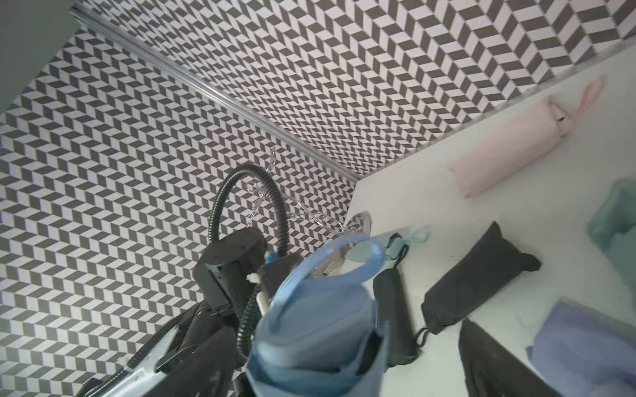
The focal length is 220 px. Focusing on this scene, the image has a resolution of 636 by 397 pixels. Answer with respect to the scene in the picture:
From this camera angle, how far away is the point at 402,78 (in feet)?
1.58

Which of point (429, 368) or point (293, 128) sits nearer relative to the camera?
point (429, 368)

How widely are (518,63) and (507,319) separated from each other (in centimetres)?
39.2

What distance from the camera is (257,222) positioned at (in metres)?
0.76

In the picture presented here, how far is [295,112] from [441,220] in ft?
1.69

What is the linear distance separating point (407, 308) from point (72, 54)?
1021 millimetres

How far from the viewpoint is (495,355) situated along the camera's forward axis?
6.7 centimetres

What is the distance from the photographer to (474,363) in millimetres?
76

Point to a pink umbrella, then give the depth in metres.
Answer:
(509, 148), 0.369 metres

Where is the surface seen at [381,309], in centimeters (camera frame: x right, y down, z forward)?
(10.8, 20.4, 46.3)

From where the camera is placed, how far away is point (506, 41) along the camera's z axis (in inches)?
14.34

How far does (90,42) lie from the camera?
2.000 ft

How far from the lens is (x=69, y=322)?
0.54 metres

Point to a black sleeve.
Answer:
(478, 285)

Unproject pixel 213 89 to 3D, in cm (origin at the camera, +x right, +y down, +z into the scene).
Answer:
(-37.9, -35.1, 72.5)

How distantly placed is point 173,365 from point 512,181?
1.650 feet

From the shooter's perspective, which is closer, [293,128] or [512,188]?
[512,188]

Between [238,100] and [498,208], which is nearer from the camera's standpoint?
[498,208]

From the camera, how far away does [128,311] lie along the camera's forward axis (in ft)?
1.92
